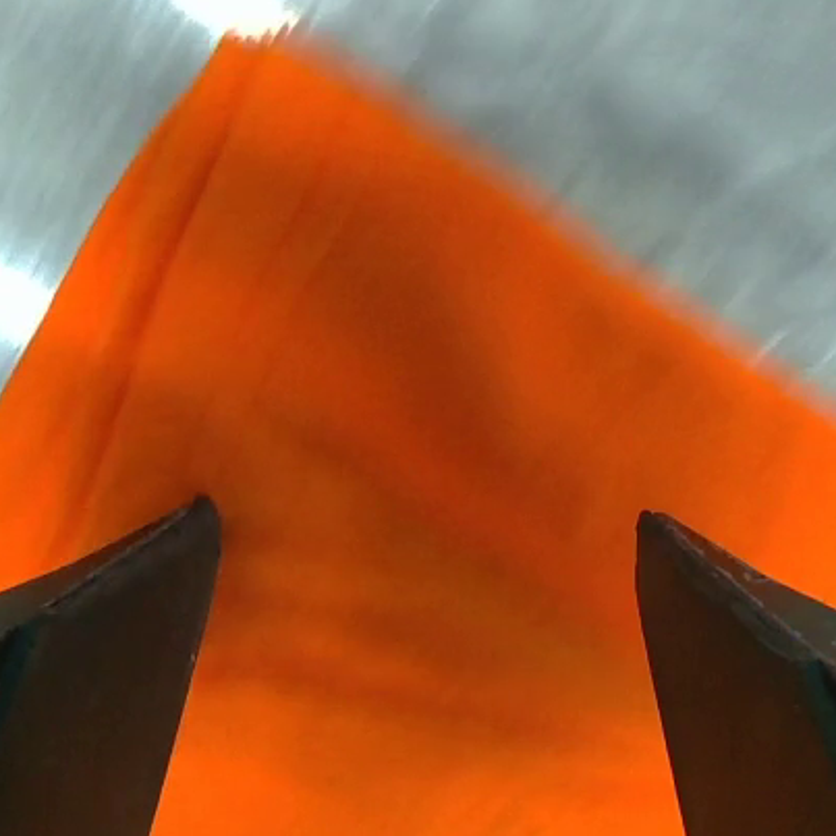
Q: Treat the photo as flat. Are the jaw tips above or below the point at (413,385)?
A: Below.
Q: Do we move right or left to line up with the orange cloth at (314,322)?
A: left
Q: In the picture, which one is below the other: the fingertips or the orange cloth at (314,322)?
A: The fingertips.
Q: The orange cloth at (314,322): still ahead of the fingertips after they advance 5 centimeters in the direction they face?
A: No.
